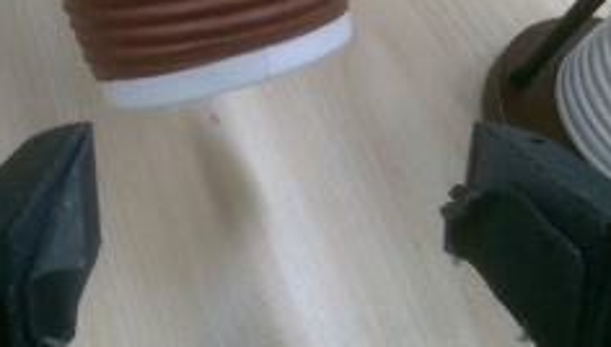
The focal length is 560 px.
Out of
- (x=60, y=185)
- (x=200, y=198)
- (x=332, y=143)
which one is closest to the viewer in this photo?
(x=60, y=185)

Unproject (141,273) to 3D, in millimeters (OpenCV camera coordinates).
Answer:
(-48, 29, 163)

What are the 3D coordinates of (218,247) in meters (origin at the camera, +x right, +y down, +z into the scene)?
(-0.027, 0.022, 0.172)

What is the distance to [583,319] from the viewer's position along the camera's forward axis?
2.93 inches

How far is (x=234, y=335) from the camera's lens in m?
0.16

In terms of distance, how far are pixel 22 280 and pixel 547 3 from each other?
0.842 ft

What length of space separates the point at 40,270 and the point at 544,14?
0.25m

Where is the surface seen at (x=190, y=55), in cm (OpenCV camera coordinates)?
(-2.2, -2.2, 10.2)

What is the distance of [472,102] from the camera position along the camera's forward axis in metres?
0.22

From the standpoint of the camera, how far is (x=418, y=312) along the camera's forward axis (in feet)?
0.59

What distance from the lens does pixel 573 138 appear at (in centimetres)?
20.6

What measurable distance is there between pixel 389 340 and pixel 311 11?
0.10 meters

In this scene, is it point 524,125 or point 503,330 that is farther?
point 524,125

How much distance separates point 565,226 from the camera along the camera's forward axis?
0.08 meters

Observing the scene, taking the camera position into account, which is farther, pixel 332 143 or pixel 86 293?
pixel 332 143

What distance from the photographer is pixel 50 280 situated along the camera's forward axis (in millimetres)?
69

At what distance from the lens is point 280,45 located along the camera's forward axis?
0.349 feet

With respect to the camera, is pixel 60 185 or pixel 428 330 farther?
pixel 428 330

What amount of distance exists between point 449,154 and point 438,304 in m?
0.05

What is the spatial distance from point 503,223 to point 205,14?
0.06 m

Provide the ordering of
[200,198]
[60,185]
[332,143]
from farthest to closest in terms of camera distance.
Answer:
[332,143] > [200,198] > [60,185]

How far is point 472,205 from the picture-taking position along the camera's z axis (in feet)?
0.32

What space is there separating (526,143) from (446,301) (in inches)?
4.07
